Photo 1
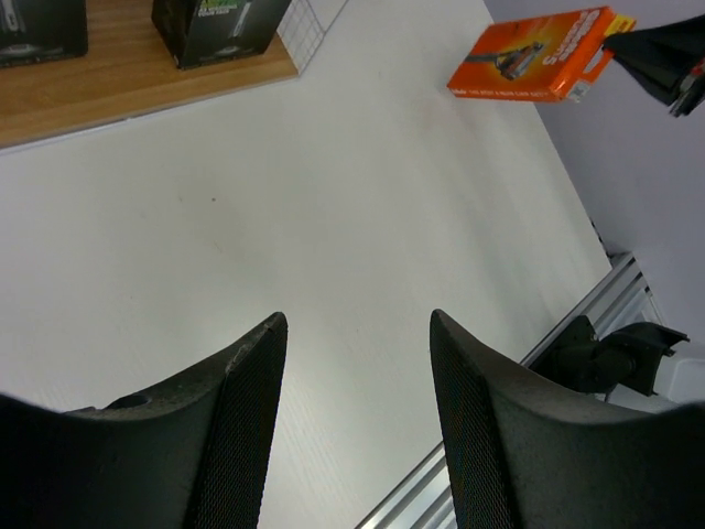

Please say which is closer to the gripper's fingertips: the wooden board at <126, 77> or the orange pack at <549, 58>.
the wooden board
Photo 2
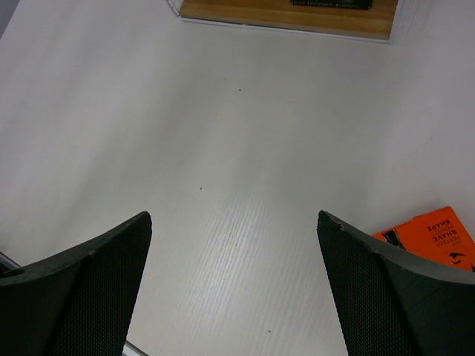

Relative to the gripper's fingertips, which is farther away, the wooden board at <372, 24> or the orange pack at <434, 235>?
the wooden board
